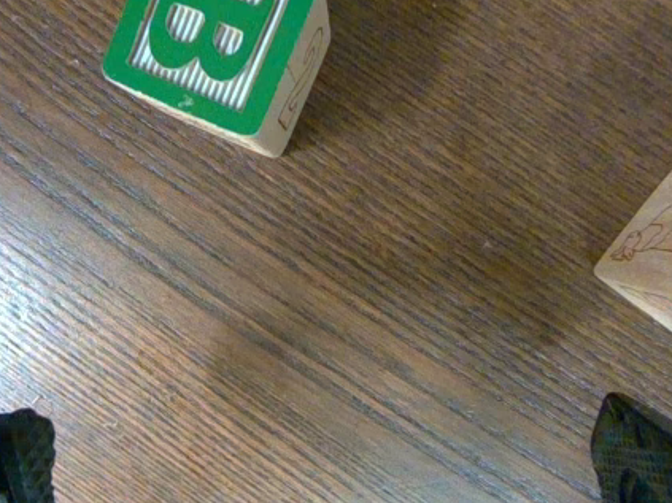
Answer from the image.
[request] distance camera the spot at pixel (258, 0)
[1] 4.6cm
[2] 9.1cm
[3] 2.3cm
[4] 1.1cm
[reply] [2]
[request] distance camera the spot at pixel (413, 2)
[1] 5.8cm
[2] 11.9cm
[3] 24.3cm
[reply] [2]
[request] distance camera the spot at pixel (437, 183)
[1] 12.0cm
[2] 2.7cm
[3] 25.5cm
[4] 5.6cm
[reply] [1]
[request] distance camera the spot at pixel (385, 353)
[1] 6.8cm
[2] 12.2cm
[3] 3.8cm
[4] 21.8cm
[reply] [2]
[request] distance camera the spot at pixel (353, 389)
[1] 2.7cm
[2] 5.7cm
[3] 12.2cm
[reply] [3]
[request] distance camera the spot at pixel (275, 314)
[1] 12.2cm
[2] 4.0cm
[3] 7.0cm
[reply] [1]
